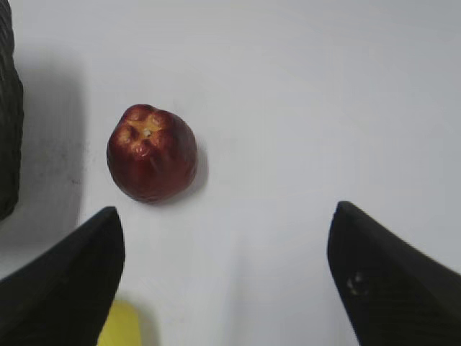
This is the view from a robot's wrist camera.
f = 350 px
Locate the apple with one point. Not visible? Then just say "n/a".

(152, 152)

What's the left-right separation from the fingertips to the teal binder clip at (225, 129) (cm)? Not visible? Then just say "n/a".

n/a

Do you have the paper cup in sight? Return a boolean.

false

